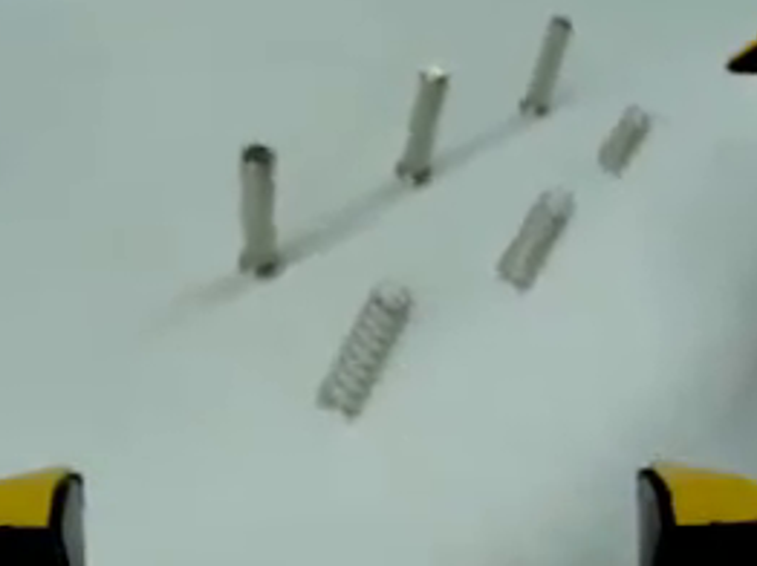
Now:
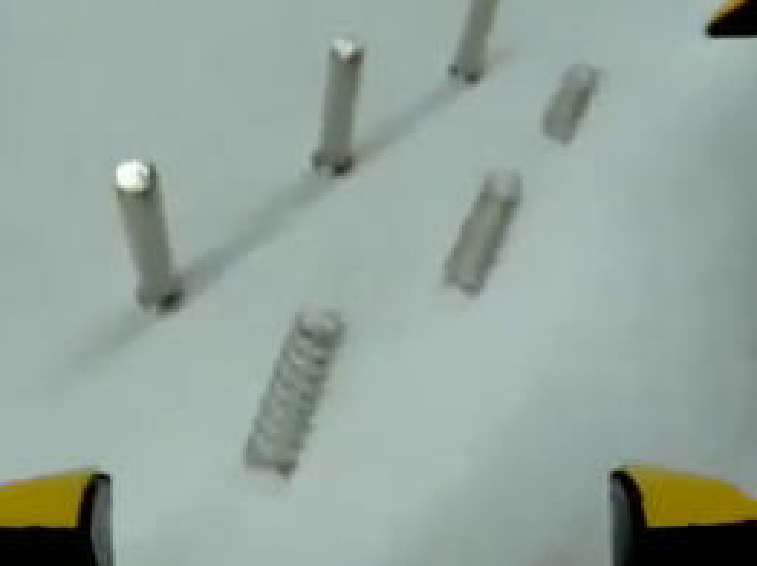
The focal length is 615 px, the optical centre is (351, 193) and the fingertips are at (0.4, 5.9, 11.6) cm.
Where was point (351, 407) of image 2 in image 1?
[412, 372]
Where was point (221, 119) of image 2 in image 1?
[318, 125]
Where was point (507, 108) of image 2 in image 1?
[567, 140]
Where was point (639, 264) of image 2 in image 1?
[670, 281]
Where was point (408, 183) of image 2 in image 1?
[476, 194]
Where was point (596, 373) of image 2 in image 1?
[624, 369]
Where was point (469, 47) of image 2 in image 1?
[539, 84]
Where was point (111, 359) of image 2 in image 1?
[208, 315]
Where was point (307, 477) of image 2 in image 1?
[369, 426]
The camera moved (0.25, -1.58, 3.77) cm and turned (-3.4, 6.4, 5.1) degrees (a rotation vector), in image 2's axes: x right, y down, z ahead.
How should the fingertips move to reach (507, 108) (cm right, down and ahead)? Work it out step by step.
Same point in image 1: (567, 140)
Lens distortion: too large to triangulate
Depth ≈ 28.9 cm
Right of the camera ≈ 7.5 cm
Down from the camera ≈ -4.1 cm
Offset = (right, down, depth) - fingertips = (7.5, -4.1, 28.9) - (0.4, 5.9, 11.6) = (7.1, -10.0, 17.3) cm
Would closing now pinch that exact spot? no
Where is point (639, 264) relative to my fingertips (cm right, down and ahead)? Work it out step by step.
Same point in image 1: (670, 281)
Lens distortion: too large to triangulate
Depth ≈ 23.1 cm
Right of the camera ≈ 11.8 cm
Down from the camera ≈ 2.9 cm
Offset = (right, down, depth) - fingertips = (11.8, 2.9, 23.1) - (0.4, 5.9, 11.6) = (11.4, -3.0, 11.5) cm
Would closing now pinch that exact spot? no
